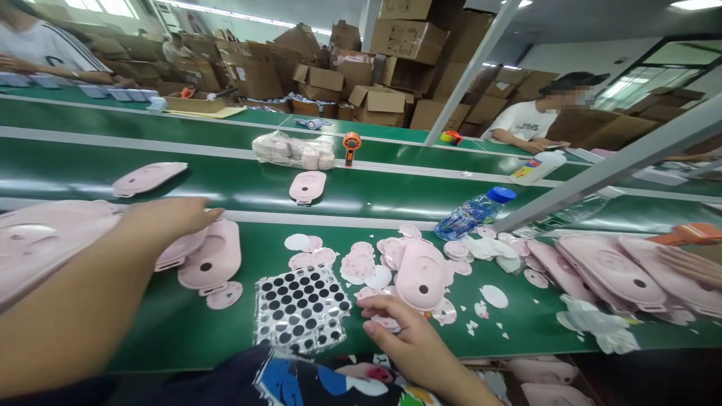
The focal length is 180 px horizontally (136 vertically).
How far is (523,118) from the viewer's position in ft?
4.193

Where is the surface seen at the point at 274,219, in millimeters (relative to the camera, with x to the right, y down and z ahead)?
(-219, 53, 450)

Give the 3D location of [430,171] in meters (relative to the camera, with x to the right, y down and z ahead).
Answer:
(0.296, -0.182, 0.754)

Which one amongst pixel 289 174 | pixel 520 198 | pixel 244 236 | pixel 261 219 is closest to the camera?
pixel 244 236

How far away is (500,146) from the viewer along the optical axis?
127.5 centimetres

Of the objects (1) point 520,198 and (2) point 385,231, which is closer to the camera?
(2) point 385,231

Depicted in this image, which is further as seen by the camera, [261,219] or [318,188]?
[318,188]

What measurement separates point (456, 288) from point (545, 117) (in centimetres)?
178.4

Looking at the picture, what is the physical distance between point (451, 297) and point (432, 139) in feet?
3.101

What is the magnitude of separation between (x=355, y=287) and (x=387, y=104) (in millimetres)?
1813

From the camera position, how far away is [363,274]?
0.357 meters

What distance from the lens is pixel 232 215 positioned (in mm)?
445

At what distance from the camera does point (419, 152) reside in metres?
1.927

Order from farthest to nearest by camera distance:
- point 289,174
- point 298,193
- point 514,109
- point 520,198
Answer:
point 514,109, point 520,198, point 289,174, point 298,193

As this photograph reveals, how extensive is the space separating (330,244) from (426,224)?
269mm

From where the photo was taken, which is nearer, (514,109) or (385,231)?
(385,231)

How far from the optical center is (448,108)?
82.1 centimetres

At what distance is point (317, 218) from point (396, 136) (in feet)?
3.343

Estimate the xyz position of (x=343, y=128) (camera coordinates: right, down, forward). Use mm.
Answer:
(-105, -614, 1094)

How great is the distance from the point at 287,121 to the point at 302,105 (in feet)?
3.938

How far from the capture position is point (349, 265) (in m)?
0.368

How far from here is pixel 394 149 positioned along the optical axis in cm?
201.5

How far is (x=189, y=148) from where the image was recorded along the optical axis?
22.96 inches
